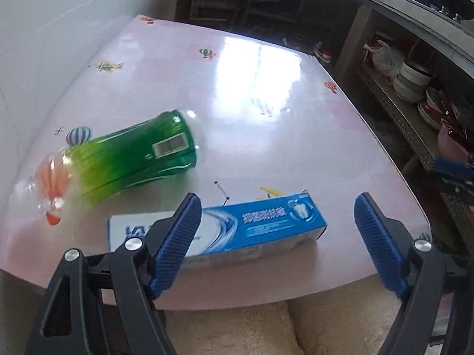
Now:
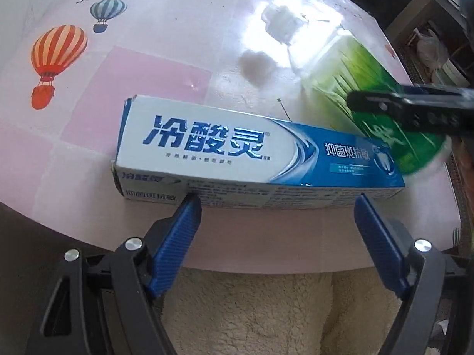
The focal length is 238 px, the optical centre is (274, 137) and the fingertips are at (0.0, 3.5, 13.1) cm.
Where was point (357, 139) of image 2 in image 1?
[274, 201]
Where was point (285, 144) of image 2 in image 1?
[210, 225]
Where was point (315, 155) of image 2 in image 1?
[234, 226]
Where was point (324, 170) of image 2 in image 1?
[242, 236]
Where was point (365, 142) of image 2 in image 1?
[282, 200]
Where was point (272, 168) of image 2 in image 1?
[201, 244]
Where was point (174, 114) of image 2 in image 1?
[137, 223]
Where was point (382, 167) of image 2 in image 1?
[299, 216]
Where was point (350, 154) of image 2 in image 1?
[266, 216]
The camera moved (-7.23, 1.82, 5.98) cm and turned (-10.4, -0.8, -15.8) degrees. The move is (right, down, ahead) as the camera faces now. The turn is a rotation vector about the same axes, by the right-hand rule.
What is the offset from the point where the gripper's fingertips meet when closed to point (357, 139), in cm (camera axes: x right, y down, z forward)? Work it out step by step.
Same point in image 1: (274, 201)
Lens distortion: small
Without the rotation = (274, 201) rotated by (10.4, 0.8, 15.8) degrees = (266, 155)
Parallax in x = 266 − 357 = -91 px
Pixels from centre = 266 − 274 = -8 px
Depth = (focal length × move right − pixels from centre × move ahead) ÷ parallax = (238 × (-7.23) − (-8) × 5.98) ÷ (-91) = (-1720.74 − (-47.84)) ÷ (-91) = -1672.9 ÷ (-91) = 18.4 cm
Right of the camera ≈ 6.7 cm
Down from the camera ≈ 0.2 cm
Offset = (right, down, depth) − fingertips = (6.7, 0.2, 18.4) − (0.0, 3.5, 13.1) = (6.7, -3.3, 5.3) cm
Between the fingers? no
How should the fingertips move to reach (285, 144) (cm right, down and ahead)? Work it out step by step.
Same point in image 1: (210, 225)
Lens distortion: too large to triangulate
Estimated depth ≈ 14.0 cm
Right of the camera = (x − centre x) × depth ÷ focal length = (285 − 274) × 14.0 ÷ 238 = 0.6 cm
Down from the camera = (y − centre y) × depth ÷ focal length = (144 − 137) × 14.0 ÷ 238 = 0.4 cm
Offset = (right, down, depth) − fingertips = (0.6, 0.4, 14.0) − (0.0, 3.5, 13.1) = (0.6, -3.1, 0.9) cm
Between the fingers? no
